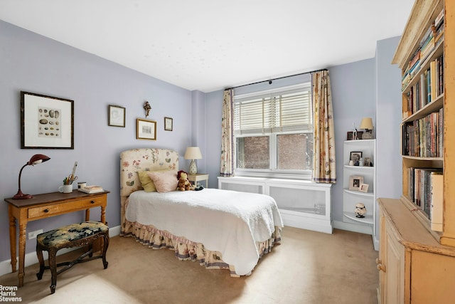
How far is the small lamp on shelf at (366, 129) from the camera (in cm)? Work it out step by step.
Opposite edges: (366, 117), (366, 139)
Physical span ≈ 31.8 cm
Apparent span = 139 - 117 = 22 px
Focal length ≈ 210 px
Depth = focal length × physical span / apparent span = 210 × 31.8 / 22 = 303.5 cm
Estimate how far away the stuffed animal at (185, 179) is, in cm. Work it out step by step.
Opposite edges: (182, 170), (182, 191)
Physical span ≈ 33.1 cm
Apparent span = 191 - 170 = 21 px
Depth = focal length × physical span / apparent span = 210 × 33.1 / 21 = 331.0 cm
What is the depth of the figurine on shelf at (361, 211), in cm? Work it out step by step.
Opposite edges: (360, 202), (360, 218)
Physical span ≈ 22.8 cm
Apparent span = 218 - 202 = 16 px
Depth = focal length × physical span / apparent span = 210 × 22.8 / 16 = 299.2 cm
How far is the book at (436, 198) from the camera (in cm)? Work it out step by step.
Opposite edges: (436, 172), (436, 231)
Physical span ≈ 26.2 cm
Apparent span = 231 - 172 = 59 px
Depth = focal length × physical span / apparent span = 210 × 26.2 / 59 = 93.3 cm
